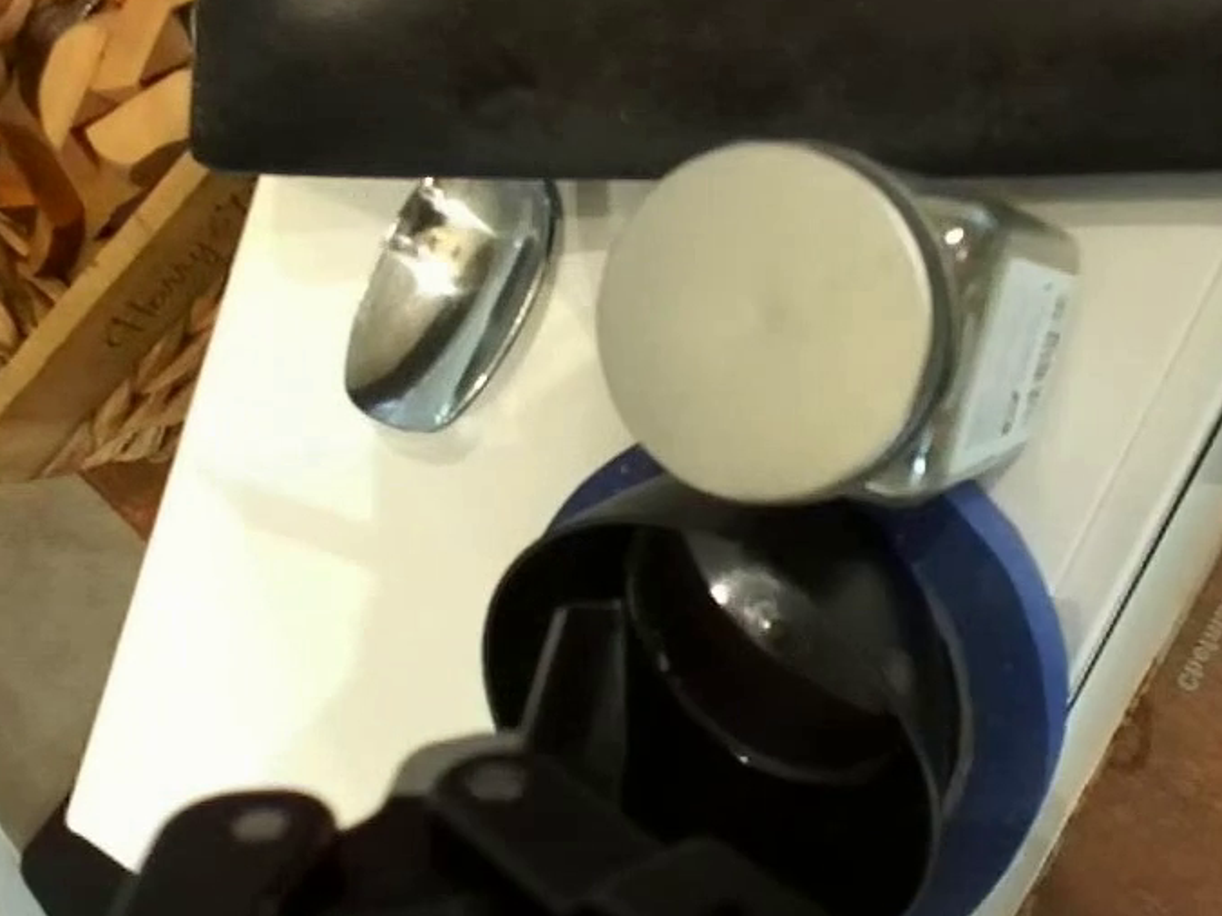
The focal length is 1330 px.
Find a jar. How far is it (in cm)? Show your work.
Position in the image: (772, 326)
Edges: (786, 501), (869, 162)
Size in pixels = √((869 - 786)² + (501 - 162)²) = 349 px
Physical size ≈ 3.9 cm
Depth = focal length × physical size / size in pixels = 1330 × 3.9 / 349 = 14.9 cm
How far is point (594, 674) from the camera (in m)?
0.138
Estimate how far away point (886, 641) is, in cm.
21.9
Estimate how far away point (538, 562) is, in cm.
21.3
